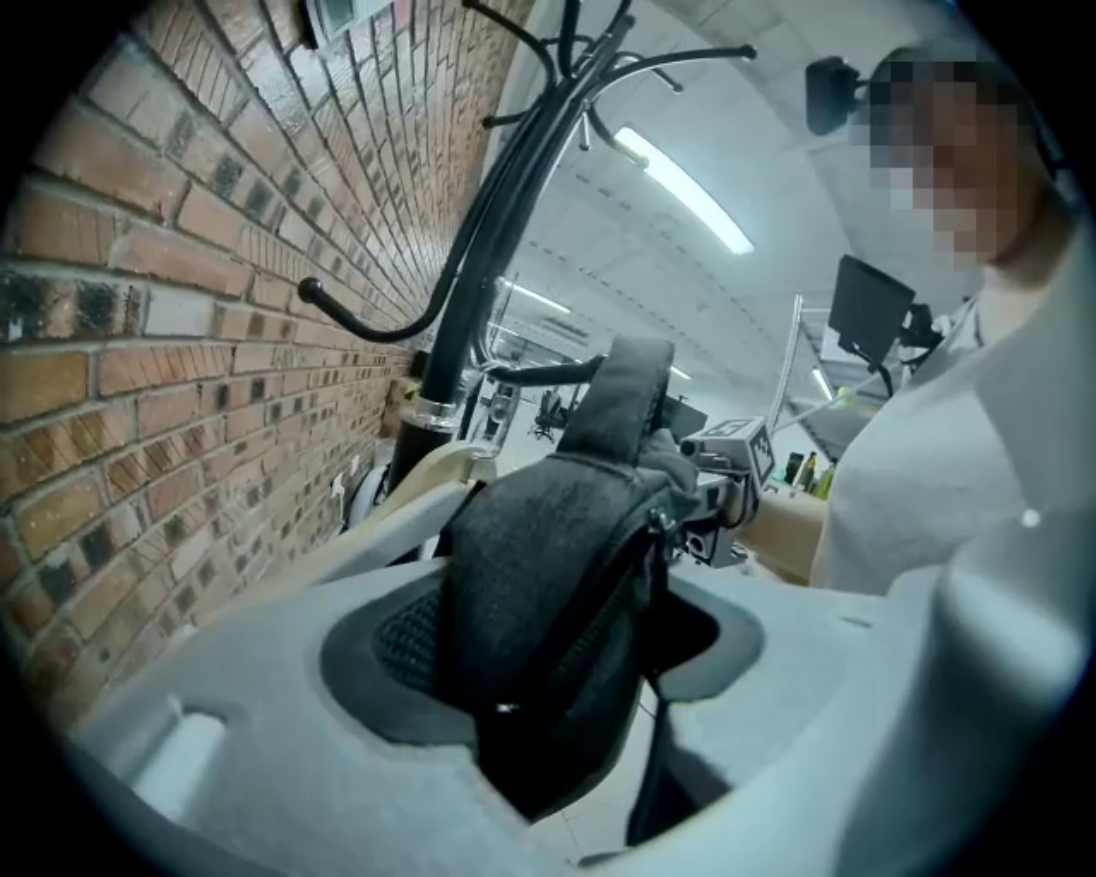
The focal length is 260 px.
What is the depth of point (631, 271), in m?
2.889
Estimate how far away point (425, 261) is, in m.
1.184
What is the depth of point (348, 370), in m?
0.774
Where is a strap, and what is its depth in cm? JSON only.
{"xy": [613, 418], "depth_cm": 10.6}
